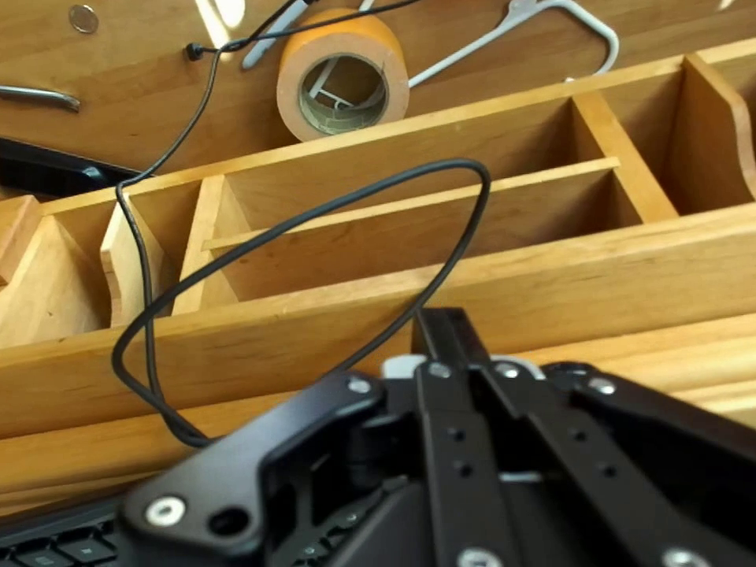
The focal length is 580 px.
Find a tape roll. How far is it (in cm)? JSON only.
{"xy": [357, 40], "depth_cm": 47.6}
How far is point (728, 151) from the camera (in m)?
0.356
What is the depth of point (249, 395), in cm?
26.3
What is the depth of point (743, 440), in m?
0.102
